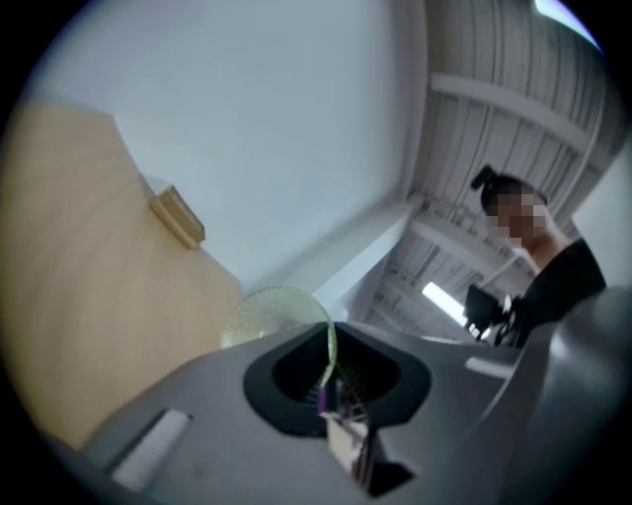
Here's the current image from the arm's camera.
<question>Guess how far the surface at x=259, y=122 is from the lens.
A) 21.1cm
B) 9.8cm
C) 45.4cm</question>
<answer>C) 45.4cm</answer>
<question>For this photo, is the surface at x=254, y=234 or the surface at x=400, y=262 closer to the camera?
A) the surface at x=400, y=262
B) the surface at x=254, y=234</question>
<answer>B) the surface at x=254, y=234</answer>
<question>How far is the surface at x=334, y=276 away from the surface at x=377, y=128?
A) 47.9cm
B) 72.5cm
C) 31.6cm
D) 109.8cm</question>
<answer>D) 109.8cm</answer>
<question>How far does the camera sit from the surface at x=430, y=234?
A) 331.4cm
B) 151.5cm</question>
<answer>B) 151.5cm</answer>
